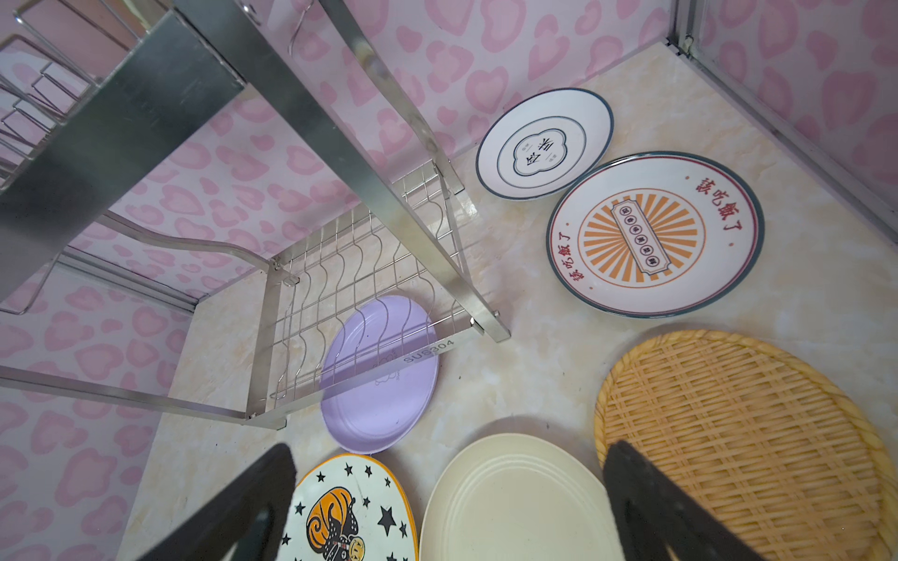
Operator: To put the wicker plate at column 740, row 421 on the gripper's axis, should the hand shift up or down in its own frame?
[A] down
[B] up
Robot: [A]
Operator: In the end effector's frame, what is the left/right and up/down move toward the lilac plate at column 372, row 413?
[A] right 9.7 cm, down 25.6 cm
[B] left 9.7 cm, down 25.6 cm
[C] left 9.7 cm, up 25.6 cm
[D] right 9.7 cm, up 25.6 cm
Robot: [B]
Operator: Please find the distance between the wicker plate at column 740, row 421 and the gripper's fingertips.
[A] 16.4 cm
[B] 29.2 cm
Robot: [B]
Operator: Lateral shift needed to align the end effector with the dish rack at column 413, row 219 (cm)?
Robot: Left 1.7 cm.
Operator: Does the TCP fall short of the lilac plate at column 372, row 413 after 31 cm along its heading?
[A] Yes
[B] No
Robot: [B]
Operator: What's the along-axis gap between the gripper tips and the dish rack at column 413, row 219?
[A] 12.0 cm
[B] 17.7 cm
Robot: [A]
